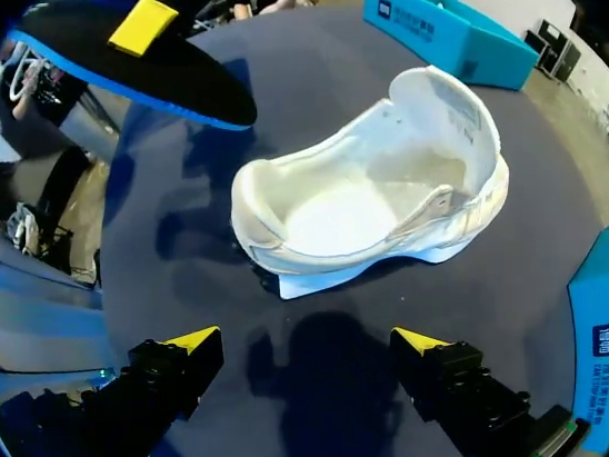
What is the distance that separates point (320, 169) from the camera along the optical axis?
17.1 cm

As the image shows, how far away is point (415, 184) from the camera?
197mm

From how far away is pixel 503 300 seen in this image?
0.183m

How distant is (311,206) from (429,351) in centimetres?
14.7

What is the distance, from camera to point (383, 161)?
185 mm

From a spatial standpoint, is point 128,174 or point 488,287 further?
point 128,174

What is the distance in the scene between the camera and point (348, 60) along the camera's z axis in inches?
13.65

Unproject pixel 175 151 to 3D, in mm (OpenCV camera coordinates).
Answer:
(-189, -116, 293)

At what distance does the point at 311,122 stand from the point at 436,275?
0.769 ft

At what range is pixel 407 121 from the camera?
143 mm

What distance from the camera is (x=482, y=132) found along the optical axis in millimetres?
84

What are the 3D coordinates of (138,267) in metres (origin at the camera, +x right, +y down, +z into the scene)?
(-0.205, 0.044, 0.233)

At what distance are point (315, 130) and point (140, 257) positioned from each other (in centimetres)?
27.0

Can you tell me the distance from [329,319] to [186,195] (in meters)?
0.219

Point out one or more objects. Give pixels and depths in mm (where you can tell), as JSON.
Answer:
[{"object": "insole", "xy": [135, 69]}, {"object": "shoe", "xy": [380, 196], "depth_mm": 204}]

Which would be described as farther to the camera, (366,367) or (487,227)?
(487,227)

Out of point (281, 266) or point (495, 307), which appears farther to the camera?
point (495, 307)

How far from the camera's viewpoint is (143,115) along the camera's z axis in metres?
0.351
